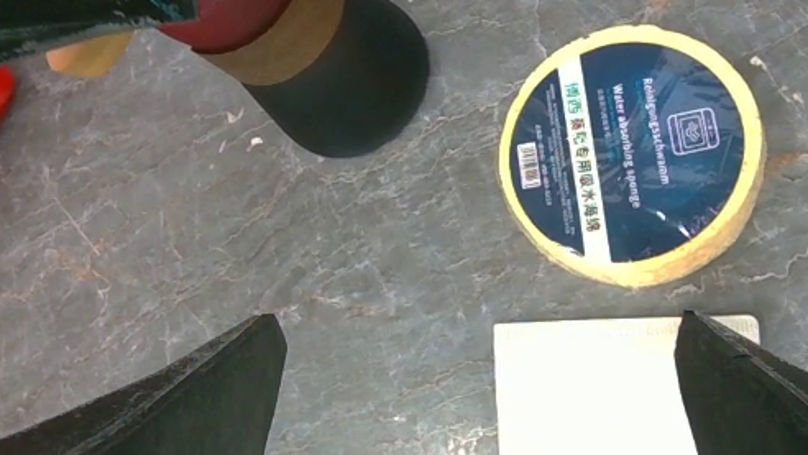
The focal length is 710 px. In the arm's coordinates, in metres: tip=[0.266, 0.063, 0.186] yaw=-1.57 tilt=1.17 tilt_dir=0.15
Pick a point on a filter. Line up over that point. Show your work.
Filter: pixel (598, 454)
Going straight down, the gripper lands at: (615, 385)
Error right in the image ≈ -0.009 m
Error up in the image ≈ -0.028 m
Image right, in the arm's axes = (cos(yaw), sin(yaw)) = (cos(-1.57), sin(-1.57)) = (0.001, -1.000)
Image up, in the arm's axes = (-sin(yaw), cos(yaw)) = (1.000, 0.001)
Move = error right × image right + error up × image up = -0.009 × (0.001, -1.000) + (-0.028) × (1.000, 0.001) = (-0.028, 0.009) m
Target = tip + move = (0.266, 0.063) + (-0.028, 0.009) = (0.238, 0.072) m
Length of the move = √((-0.028)² + 0.009²) = 0.029 m
Lined up before moving (within 0.02 m)? 0.029 ≥ 0.02, so no
